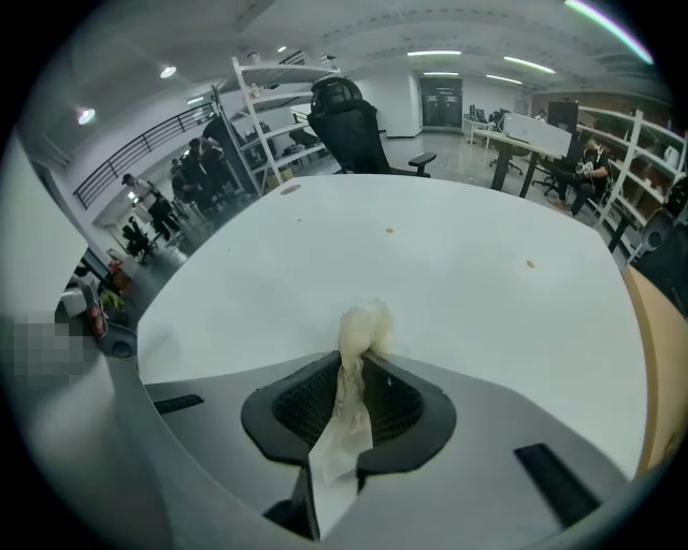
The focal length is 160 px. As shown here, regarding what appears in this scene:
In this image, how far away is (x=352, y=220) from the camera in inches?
8.99

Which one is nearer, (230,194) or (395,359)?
(395,359)

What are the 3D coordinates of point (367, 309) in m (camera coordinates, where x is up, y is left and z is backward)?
(-0.026, -0.011, -0.116)

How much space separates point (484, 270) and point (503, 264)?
0.090ft

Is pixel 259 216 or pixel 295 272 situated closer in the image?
pixel 295 272

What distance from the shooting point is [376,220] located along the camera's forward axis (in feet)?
0.709

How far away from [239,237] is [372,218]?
0.852 ft

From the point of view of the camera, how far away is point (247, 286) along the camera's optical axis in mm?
188

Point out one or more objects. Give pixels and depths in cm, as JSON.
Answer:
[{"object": "crumpled off-white tissue", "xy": [364, 322], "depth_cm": 10.9}, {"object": "white table", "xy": [450, 259], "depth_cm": 15.2}]

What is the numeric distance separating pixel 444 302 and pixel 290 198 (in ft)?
1.215

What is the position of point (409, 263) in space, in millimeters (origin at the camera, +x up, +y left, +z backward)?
(11, -58, -159)

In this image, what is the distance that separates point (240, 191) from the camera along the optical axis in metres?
2.702

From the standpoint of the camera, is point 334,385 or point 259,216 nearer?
point 334,385

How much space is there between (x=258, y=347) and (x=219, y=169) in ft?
12.277

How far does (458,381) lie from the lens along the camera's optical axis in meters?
0.095

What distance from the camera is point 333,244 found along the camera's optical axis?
202mm

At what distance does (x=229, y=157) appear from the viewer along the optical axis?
1871 mm

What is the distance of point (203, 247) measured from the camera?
307 mm
